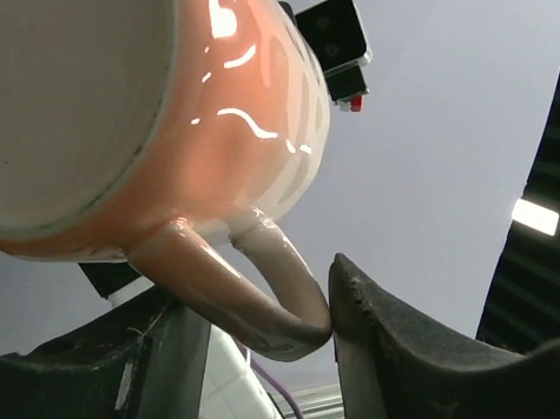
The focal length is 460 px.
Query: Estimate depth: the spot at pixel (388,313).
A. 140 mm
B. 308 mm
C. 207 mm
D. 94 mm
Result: D.
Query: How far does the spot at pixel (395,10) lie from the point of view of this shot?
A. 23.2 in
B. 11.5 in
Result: A.
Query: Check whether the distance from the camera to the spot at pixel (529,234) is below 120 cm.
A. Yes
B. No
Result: B.
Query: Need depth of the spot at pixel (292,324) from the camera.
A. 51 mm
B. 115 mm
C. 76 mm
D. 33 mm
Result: B.
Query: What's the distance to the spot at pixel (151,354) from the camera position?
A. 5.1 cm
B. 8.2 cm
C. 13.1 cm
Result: B.
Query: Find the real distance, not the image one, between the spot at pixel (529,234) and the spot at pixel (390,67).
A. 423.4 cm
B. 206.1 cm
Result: B.
